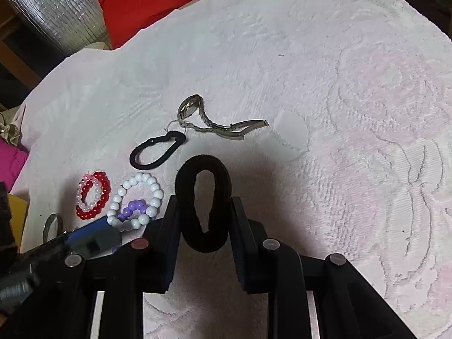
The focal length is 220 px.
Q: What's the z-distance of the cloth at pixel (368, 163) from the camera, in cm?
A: Roughly 12.7 cm.
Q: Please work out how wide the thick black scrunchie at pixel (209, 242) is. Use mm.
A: 26 mm, roughly.
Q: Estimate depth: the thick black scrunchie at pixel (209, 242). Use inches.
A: 4.2 in, roughly.
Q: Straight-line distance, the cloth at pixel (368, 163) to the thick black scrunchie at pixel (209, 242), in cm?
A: That's roughly 12.2 cm.
